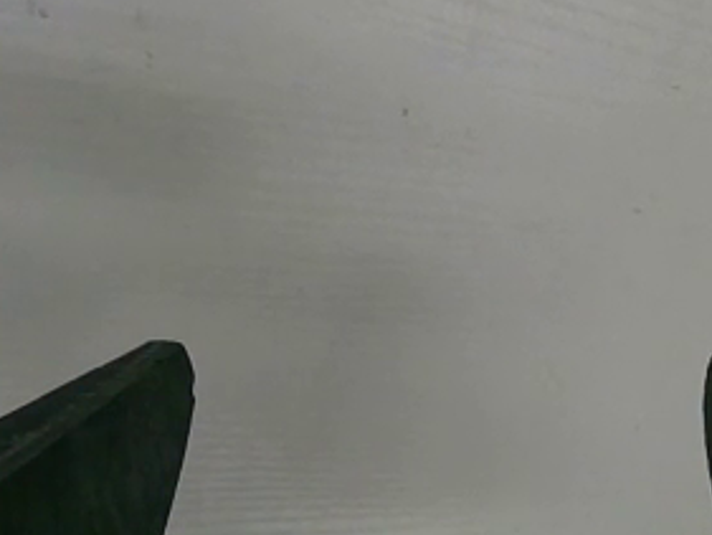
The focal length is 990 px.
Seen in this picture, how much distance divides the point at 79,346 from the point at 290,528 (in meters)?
0.078

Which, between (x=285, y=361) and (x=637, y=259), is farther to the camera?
(x=637, y=259)

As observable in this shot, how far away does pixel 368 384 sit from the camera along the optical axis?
0.254 meters

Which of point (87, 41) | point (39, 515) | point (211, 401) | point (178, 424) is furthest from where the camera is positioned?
point (211, 401)

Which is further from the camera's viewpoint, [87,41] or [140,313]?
[140,313]

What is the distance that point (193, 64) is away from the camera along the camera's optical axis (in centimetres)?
20.6

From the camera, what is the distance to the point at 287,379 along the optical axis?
245mm

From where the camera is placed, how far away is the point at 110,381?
0.130 meters

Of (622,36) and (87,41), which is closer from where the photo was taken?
(87,41)

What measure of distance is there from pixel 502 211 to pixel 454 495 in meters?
0.086

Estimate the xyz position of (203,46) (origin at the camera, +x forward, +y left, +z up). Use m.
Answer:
(0.205, 0.030, 0.045)

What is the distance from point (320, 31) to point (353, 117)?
2.1 cm

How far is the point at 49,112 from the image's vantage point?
7.86 inches

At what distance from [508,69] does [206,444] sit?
11.5cm

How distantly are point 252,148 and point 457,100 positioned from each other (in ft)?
0.163

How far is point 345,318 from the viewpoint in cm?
24.4

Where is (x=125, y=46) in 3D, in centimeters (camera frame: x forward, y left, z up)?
(20.0, 4.5, 4.3)

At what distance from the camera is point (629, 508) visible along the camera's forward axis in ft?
1.026

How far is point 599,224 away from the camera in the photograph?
0.262m

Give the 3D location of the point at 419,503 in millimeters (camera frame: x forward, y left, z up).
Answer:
(277, -18, -66)

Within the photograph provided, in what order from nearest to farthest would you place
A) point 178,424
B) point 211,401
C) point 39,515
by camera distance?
1. point 39,515
2. point 178,424
3. point 211,401

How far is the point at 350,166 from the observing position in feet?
0.747

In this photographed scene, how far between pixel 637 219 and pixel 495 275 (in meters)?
0.045
